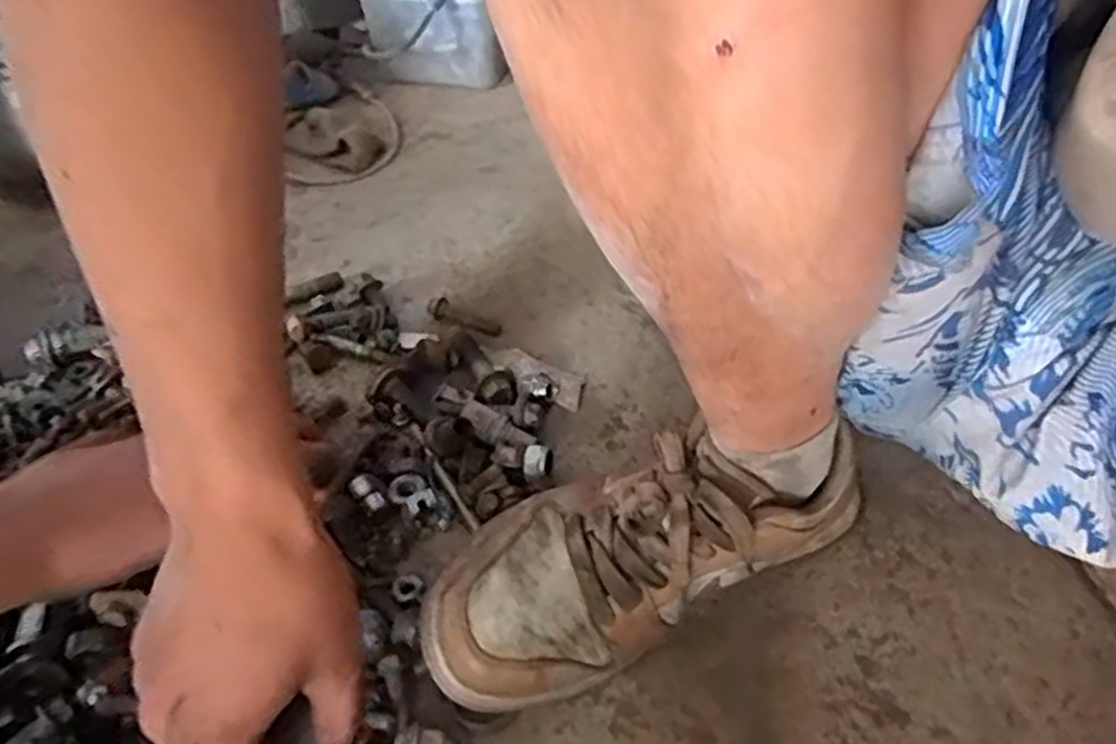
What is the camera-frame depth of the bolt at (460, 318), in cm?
61.9
